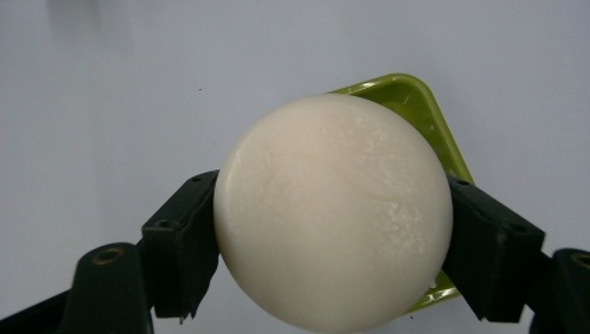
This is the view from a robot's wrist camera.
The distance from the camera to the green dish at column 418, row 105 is 18.5 cm.
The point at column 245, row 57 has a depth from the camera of 23.4 cm.
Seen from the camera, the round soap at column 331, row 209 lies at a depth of 7.1 cm.
